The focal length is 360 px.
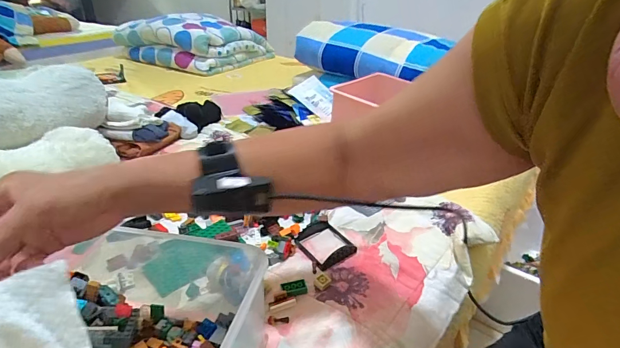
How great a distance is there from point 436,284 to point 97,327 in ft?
1.295

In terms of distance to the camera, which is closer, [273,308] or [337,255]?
[273,308]

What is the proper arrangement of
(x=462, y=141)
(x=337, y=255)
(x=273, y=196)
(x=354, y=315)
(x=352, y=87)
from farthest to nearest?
1. (x=352, y=87)
2. (x=337, y=255)
3. (x=354, y=315)
4. (x=273, y=196)
5. (x=462, y=141)

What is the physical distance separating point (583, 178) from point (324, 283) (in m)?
0.312

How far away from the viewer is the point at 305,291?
445mm

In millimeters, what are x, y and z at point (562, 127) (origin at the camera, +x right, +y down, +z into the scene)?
(150, -28, 214)

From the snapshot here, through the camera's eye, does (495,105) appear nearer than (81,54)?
Yes

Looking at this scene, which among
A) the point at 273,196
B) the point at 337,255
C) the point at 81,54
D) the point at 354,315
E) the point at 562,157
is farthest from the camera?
the point at 81,54

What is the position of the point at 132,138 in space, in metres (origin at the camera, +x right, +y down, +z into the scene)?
(-0.385, -0.078, 0.782)

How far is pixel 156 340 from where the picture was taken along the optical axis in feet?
1.242

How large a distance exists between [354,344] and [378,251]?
0.155m

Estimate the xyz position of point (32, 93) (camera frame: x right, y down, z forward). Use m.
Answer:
(-0.511, -0.149, 0.663)

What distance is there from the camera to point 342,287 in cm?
45.3

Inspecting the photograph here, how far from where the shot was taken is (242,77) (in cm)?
144.4

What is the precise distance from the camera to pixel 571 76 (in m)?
0.201

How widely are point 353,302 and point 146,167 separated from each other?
0.280m

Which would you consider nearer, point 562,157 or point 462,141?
point 562,157

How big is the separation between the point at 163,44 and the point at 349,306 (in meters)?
1.387

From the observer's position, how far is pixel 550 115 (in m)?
0.217

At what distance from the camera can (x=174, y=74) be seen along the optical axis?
1.440 metres

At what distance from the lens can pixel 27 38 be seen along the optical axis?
71.47 inches

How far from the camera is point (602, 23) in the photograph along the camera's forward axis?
18.3 cm

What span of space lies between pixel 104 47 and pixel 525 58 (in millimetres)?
2389
